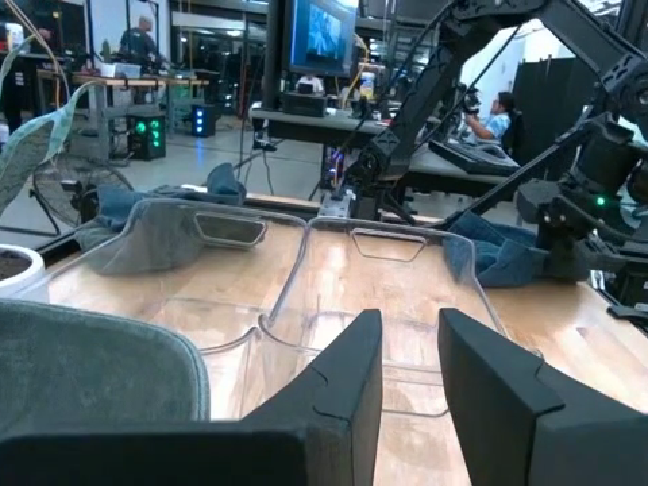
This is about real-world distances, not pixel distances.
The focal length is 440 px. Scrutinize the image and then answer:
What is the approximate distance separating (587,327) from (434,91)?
15.29 inches

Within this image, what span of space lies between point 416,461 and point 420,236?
483mm

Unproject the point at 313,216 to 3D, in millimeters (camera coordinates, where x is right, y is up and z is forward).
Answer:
(-16, 47, 797)

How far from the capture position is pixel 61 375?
21.8 centimetres

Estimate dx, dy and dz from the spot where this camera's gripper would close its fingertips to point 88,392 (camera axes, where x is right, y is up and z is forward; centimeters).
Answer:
(-13.2, -5.1, 11.0)

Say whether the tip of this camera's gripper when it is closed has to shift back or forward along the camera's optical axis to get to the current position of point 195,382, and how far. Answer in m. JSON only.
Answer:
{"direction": "forward", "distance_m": 0.097}

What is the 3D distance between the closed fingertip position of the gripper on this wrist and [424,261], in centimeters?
57.3

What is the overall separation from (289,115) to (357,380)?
1.177m

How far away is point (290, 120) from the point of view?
117.6 centimetres

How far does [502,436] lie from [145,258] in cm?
48.8

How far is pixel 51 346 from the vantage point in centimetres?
21.5

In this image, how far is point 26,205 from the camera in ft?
10.796

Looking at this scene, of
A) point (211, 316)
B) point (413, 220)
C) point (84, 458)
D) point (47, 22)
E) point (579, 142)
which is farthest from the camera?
point (47, 22)

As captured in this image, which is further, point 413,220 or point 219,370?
point 413,220

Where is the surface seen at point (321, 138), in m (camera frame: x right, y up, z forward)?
(-0.003, 0.279, 1.178)

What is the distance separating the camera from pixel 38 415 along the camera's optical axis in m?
0.219

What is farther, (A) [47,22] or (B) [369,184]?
(A) [47,22]

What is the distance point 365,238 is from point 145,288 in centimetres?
36.0

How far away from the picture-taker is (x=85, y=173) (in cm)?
256.4

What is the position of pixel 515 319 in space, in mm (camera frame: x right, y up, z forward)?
(233, -93, 511)

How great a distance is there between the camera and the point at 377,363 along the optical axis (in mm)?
82

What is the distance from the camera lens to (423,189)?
1.149 m

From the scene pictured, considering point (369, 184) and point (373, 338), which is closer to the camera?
point (373, 338)

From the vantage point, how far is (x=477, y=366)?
7.5cm

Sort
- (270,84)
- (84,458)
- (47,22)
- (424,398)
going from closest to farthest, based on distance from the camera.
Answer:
(84,458) < (424,398) < (270,84) < (47,22)

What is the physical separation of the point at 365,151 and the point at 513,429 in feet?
2.278

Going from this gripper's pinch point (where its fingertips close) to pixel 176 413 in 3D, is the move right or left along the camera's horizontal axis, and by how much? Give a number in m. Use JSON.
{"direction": "left", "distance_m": 0.088}
